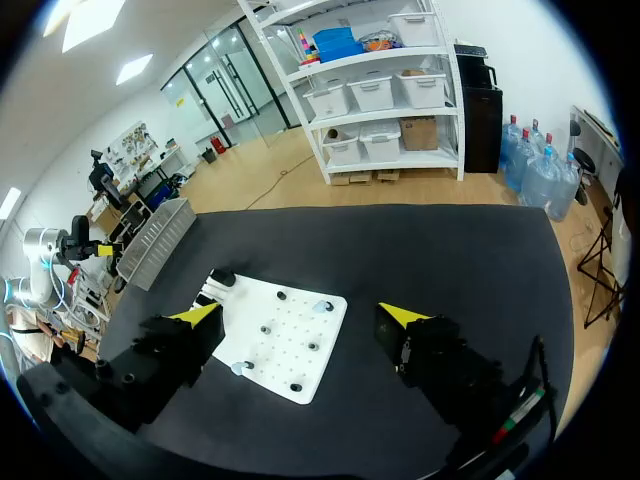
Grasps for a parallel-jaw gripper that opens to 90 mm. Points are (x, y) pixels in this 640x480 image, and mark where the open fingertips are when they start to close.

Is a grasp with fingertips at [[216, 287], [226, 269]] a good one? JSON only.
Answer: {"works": true}

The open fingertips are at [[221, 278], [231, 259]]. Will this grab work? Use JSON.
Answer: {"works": false, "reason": "finger_hits_object"}

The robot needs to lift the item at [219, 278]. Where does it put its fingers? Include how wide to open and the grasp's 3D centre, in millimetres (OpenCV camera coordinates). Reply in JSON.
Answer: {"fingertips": [[224, 268], [230, 291]], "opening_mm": 66, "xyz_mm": [-155, 90, 384]}

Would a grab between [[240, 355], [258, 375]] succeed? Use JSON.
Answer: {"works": true}

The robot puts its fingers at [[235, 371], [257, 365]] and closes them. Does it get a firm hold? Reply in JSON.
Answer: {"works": true}

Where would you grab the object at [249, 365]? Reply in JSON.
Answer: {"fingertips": [[242, 348], [249, 391]]}

